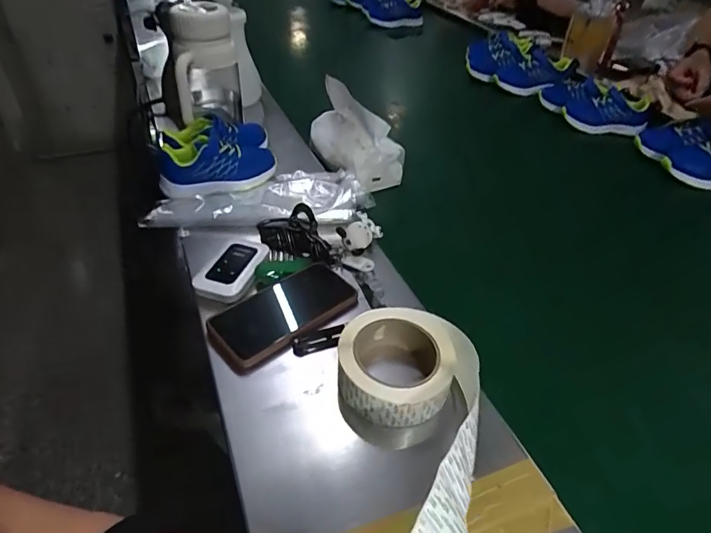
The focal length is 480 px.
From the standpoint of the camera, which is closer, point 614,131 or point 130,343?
point 614,131

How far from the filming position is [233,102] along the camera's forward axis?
0.85m

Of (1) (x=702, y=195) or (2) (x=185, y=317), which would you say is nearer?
(1) (x=702, y=195)

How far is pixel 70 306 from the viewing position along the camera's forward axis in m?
1.79

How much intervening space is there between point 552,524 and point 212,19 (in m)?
0.79

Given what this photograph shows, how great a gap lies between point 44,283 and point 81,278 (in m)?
0.13

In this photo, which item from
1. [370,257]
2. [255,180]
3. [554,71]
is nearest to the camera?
[370,257]

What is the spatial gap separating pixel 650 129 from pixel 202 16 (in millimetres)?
869

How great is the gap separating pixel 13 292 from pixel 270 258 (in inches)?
63.67

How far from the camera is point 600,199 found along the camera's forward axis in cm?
99.5

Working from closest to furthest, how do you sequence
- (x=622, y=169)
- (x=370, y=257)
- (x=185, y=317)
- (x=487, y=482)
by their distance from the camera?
(x=487, y=482) → (x=370, y=257) → (x=622, y=169) → (x=185, y=317)

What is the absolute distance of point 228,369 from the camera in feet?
1.58

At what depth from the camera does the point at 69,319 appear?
1789 millimetres

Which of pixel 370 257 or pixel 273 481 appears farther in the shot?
pixel 370 257

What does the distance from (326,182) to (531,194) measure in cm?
53.3

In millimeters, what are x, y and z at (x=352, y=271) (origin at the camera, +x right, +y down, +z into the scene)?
(-4, 7, 591)

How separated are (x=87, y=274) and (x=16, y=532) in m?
1.75

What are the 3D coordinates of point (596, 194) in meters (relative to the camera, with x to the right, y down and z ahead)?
(0.505, -0.151, 0.997)

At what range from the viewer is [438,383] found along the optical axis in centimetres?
41.5

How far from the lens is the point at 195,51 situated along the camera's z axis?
0.74m

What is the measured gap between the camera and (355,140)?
29.79 inches

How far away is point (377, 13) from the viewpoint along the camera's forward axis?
5.345ft

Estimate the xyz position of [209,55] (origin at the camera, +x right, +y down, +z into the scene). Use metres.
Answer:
(-0.232, -0.336, 0.757)
